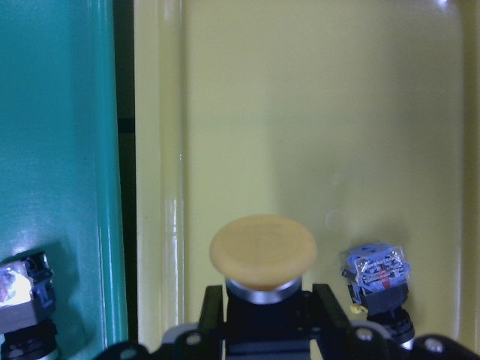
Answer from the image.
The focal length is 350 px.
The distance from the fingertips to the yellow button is 35 mm.
